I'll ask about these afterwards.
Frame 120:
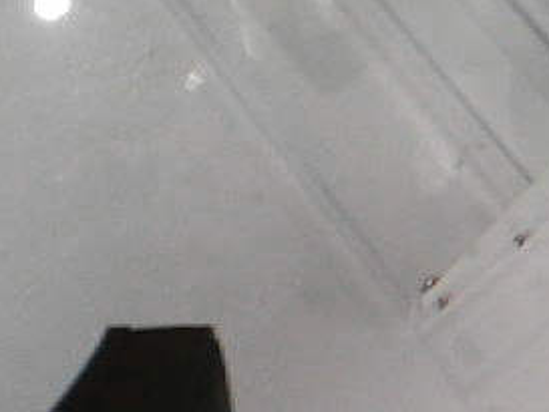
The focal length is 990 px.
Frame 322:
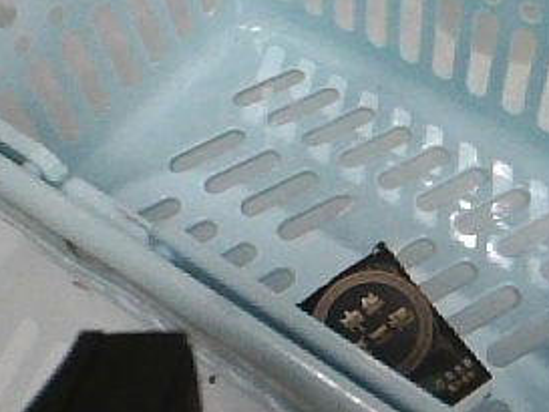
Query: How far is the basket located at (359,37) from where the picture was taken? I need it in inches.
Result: 19.0 in
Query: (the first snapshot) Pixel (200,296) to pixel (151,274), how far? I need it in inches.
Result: 0.7 in
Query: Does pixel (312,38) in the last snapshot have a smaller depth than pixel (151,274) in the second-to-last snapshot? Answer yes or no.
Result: no
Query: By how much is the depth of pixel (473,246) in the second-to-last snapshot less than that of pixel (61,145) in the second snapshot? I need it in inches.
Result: 5.4 in
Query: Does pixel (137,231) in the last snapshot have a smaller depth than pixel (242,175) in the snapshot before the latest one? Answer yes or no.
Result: yes
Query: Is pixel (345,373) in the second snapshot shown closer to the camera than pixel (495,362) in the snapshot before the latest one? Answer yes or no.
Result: yes
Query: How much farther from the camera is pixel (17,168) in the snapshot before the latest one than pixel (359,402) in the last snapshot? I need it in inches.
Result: 4.8 in
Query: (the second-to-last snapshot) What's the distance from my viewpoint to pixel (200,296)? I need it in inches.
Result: 12.7 in
